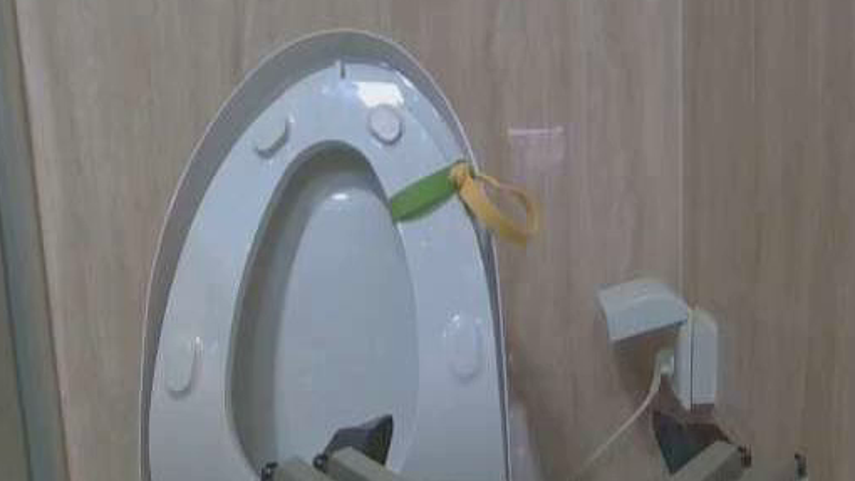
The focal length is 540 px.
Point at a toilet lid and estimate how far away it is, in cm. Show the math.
Position in the image: (307, 315)
Edge pixels: (147, 310), (497, 294)
Apparent size = √((497 − 147)² + (310 − 294)²) = 350 px
Actual size ≈ 36.3 cm
Depth = focal length × actual size / apparent size = 540 × 36.3 / 350 = 56.0 cm
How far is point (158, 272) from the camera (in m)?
0.556
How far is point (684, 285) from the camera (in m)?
0.875
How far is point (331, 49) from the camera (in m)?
0.604
